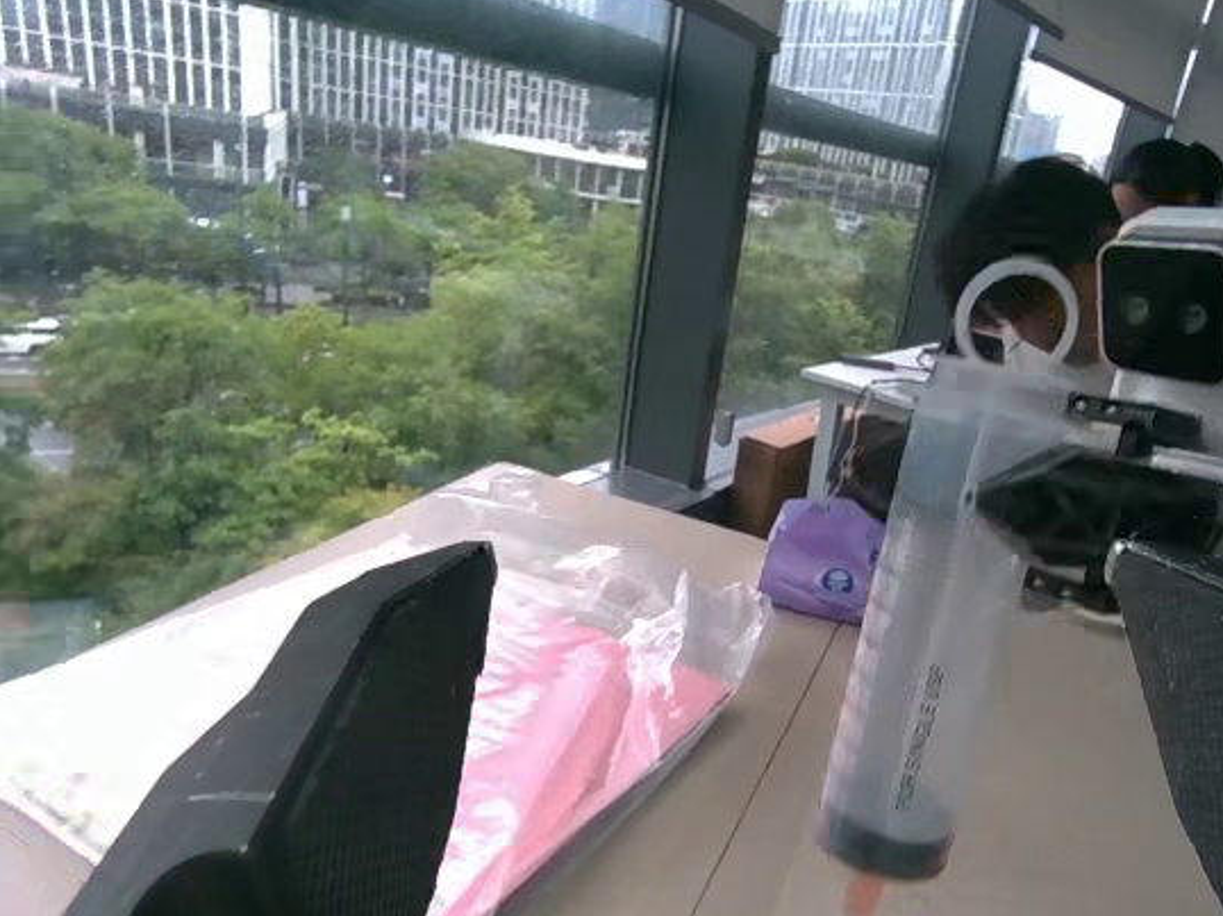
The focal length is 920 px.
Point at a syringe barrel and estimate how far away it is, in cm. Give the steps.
Pixel: (951, 580)
Opposite edges: (864, 868), (1005, 374)
Size in the image = sqrt((1005 - 864)^2 + (868 - 374)^2) = 514 px
True size ≈ 12.6 cm
Depth = focal length * true size / size in the image = 920 * 12.6 / 514 = 22.6 cm
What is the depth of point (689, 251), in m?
1.330
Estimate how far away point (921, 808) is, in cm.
22.4
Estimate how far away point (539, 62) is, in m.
1.105
